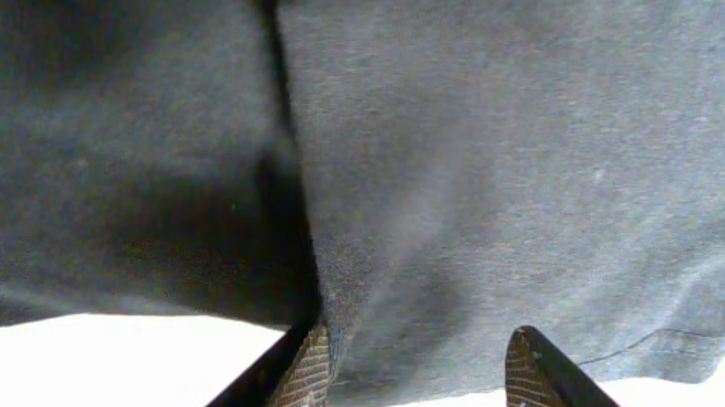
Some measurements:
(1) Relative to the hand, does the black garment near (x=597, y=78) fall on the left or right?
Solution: right
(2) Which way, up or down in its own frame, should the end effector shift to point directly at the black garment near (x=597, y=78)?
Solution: up
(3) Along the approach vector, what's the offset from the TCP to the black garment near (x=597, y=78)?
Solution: 0.03 metres
